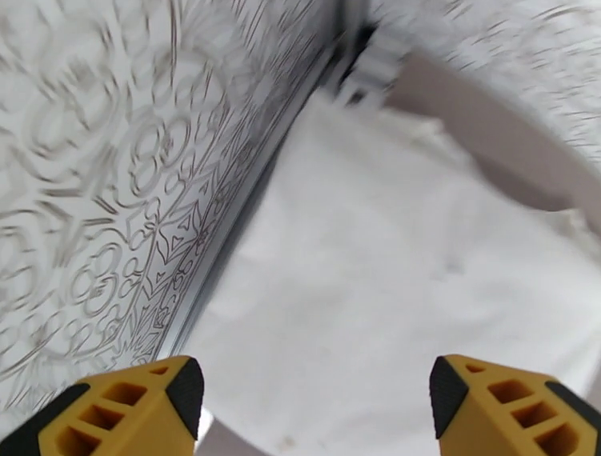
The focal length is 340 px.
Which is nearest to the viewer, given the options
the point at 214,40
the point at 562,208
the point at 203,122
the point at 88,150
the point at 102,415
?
the point at 102,415

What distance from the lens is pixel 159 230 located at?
7.18 inches

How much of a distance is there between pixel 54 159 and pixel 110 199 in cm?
4.3

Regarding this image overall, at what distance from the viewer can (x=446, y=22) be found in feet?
0.652

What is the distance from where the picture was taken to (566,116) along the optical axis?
19.9 centimetres

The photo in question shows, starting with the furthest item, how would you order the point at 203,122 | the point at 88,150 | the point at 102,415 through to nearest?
the point at 203,122 → the point at 88,150 → the point at 102,415

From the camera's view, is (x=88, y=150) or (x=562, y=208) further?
(x=562, y=208)

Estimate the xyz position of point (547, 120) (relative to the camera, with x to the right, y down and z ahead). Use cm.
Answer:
(21.8, -9.3, 22.1)

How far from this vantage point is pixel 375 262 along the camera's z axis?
0.178 meters

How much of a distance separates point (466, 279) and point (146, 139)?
17.9 centimetres

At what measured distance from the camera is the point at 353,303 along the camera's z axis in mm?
178

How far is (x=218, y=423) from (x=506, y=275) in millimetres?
213

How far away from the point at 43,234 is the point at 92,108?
48 mm

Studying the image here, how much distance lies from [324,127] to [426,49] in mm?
133

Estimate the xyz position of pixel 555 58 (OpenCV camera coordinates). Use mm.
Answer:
(184, -120, 160)

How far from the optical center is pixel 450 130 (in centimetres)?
22.4

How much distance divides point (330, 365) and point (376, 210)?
0.089 meters

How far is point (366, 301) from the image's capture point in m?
0.177

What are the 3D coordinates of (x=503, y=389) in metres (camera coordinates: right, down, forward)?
(0.053, 0.043, 0.068)

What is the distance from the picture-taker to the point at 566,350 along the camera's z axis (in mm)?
158

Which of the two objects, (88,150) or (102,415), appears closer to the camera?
(102,415)

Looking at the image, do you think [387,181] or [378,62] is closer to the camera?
[387,181]

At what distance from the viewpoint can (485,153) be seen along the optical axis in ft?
0.724
